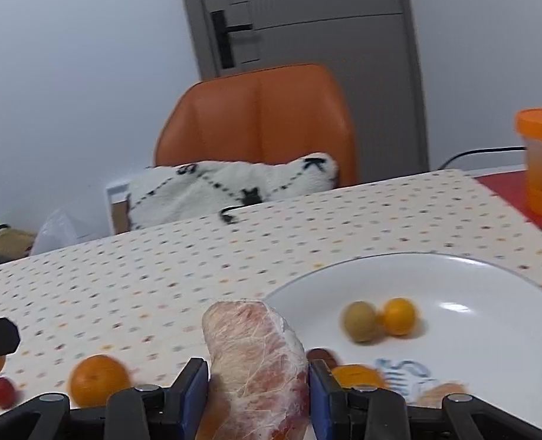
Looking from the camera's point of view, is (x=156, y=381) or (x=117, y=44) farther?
(x=117, y=44)

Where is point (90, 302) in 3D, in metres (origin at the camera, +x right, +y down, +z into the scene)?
(-0.185, 0.082, 0.421)

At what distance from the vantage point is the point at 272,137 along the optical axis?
101.3cm

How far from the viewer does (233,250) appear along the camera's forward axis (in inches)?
18.51

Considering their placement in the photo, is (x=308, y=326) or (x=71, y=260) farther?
(x=71, y=260)

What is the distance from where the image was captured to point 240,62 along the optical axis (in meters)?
1.67

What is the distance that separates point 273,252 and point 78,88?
1545 millimetres

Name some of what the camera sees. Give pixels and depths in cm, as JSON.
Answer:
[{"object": "white plate", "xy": [513, 340], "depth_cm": 23.6}, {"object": "peeled grapefruit segment", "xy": [255, 393], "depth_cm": 11.7}]

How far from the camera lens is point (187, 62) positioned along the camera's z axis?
1658 mm

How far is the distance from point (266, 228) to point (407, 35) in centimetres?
151.7

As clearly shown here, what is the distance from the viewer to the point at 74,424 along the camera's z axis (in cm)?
7.9

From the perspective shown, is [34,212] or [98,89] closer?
[98,89]

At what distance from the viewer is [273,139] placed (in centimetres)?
101.4

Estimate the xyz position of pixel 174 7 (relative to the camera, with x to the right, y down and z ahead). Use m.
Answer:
(-0.371, -0.850, 1.574)

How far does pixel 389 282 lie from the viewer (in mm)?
308

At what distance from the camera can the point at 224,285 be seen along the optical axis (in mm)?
404

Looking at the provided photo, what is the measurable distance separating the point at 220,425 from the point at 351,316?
0.590 ft

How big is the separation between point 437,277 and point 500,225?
166 millimetres
